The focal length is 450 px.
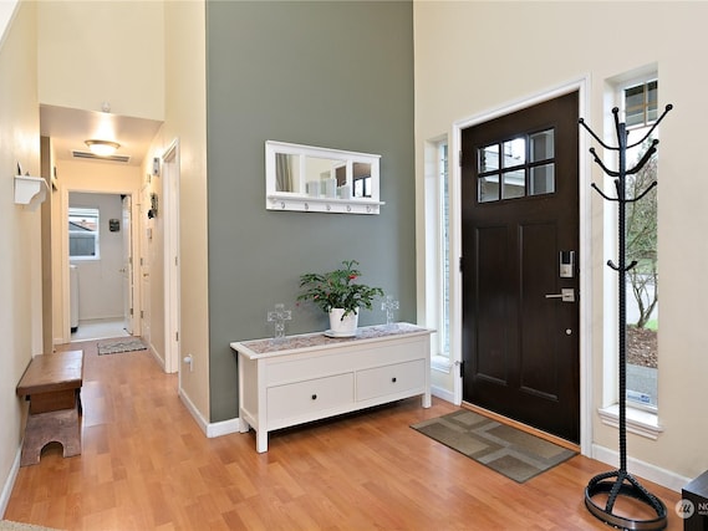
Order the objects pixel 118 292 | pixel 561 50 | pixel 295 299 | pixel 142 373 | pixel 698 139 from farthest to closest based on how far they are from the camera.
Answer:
pixel 118 292 > pixel 142 373 > pixel 295 299 > pixel 561 50 > pixel 698 139

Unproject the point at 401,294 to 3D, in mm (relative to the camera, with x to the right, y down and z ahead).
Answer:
(420, 253, 3927)

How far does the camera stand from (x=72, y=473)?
8.46 feet

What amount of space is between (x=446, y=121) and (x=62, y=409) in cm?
339

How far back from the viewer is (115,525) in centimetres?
207

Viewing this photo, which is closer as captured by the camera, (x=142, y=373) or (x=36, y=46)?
(x=36, y=46)

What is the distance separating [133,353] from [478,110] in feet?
15.7

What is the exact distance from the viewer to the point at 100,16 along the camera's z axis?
395 cm

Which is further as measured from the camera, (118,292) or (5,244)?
(118,292)

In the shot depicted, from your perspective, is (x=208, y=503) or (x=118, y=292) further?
(x=118, y=292)

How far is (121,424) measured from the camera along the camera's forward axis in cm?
329

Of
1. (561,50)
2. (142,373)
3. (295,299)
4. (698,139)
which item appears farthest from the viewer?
(142,373)

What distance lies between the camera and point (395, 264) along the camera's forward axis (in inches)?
153

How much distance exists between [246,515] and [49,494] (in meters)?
1.09

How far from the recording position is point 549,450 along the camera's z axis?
105 inches

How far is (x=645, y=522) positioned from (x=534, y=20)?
2891 millimetres

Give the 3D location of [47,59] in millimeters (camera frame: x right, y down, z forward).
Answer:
(-2527, -1707, 3790)

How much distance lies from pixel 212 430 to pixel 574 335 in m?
2.42

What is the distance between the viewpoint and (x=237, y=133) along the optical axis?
124 inches

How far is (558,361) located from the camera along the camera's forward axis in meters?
2.79

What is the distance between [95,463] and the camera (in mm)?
2696

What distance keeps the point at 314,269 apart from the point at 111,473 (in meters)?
1.78

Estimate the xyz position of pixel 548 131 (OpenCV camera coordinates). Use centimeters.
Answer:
(126, -87, 286)
